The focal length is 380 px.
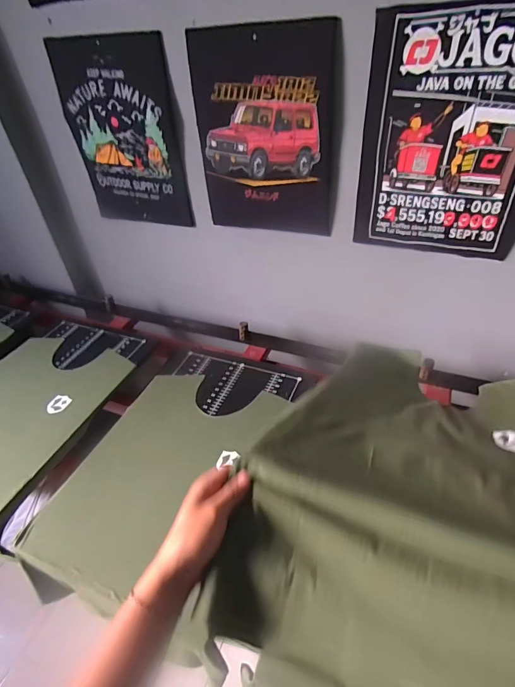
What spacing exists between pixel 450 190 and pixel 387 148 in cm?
14.1

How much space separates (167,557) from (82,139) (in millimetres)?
993

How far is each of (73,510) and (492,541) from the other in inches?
27.24

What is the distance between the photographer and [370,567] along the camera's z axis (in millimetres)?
371

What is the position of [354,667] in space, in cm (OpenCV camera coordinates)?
(8.6, 28.6, 33.9)

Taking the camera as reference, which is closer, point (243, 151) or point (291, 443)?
point (291, 443)

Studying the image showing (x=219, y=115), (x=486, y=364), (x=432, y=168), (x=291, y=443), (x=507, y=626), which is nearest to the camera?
(x=507, y=626)

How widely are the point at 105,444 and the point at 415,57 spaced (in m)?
0.925

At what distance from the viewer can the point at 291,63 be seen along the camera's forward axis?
700mm

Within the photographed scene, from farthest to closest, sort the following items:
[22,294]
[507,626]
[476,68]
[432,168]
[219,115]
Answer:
[22,294], [219,115], [432,168], [476,68], [507,626]

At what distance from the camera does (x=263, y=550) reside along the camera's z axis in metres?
0.396

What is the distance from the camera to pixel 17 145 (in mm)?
1024

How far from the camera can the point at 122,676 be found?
33.1cm

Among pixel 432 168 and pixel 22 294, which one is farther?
pixel 22 294

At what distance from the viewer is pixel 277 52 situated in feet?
2.289

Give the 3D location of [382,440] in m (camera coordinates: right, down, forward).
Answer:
(0.176, 0.136, 0.539)

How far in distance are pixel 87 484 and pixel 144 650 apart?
48.1 cm

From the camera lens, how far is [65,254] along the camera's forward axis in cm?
128.2

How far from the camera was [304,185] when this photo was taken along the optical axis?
2.750 ft

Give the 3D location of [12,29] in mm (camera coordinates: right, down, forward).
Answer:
(-565, -726, 887)

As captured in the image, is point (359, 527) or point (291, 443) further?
point (291, 443)

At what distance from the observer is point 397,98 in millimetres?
666

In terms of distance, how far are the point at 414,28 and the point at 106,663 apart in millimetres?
905
